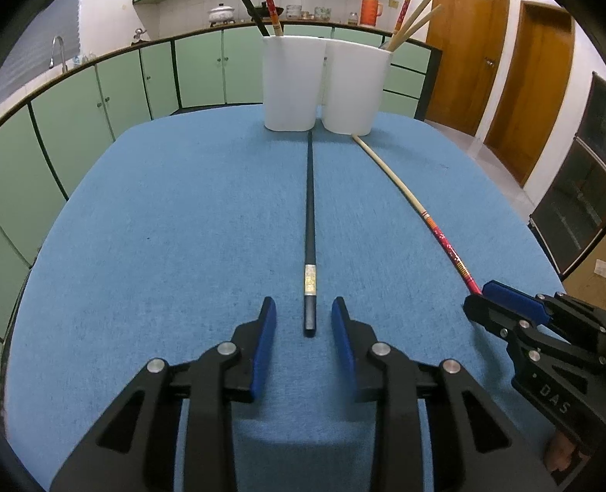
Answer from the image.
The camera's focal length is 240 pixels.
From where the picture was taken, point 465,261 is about 15.7cm away.
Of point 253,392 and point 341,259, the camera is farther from point 341,259.
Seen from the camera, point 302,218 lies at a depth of 17.5cm.
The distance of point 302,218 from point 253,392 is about 13.0cm.
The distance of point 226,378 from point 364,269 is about 10.8cm.
